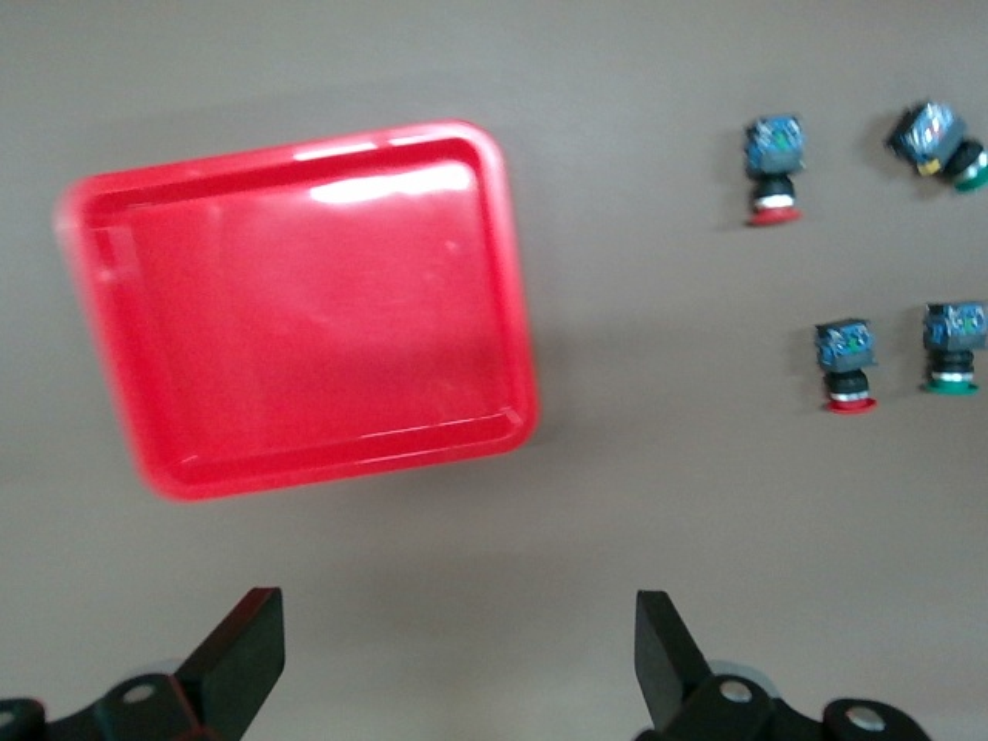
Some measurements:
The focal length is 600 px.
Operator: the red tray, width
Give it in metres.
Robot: 0.336 m
